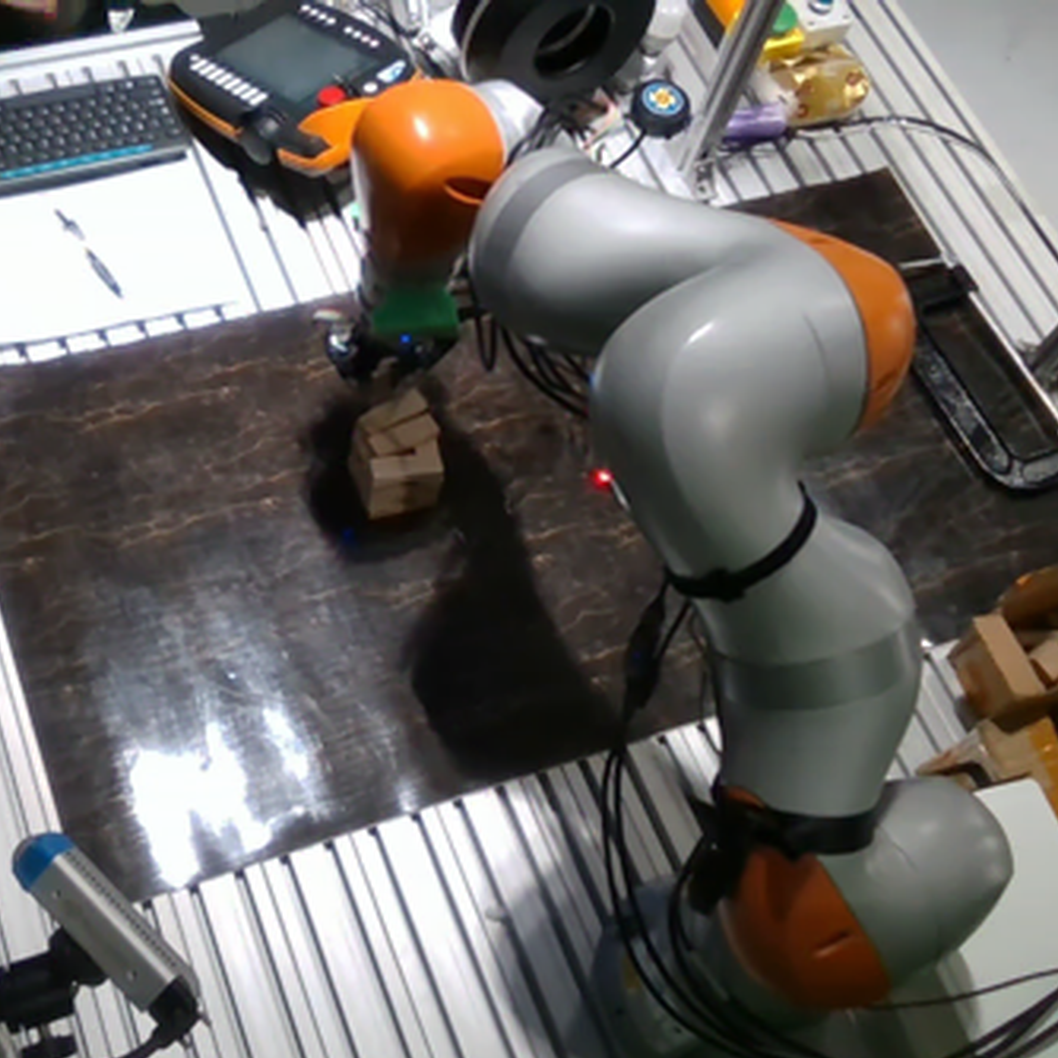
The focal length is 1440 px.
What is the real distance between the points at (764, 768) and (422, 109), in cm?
56.6
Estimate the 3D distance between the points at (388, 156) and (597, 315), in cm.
24.4
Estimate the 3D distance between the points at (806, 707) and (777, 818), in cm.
7.9
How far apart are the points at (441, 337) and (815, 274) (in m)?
0.614
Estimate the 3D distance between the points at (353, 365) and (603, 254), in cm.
53.2
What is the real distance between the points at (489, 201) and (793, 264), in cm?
24.5
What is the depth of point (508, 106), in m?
1.181
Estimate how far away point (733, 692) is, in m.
0.966
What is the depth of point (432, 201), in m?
1.146
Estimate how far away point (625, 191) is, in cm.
99.7
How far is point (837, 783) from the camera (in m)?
0.931
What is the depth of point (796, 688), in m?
0.925
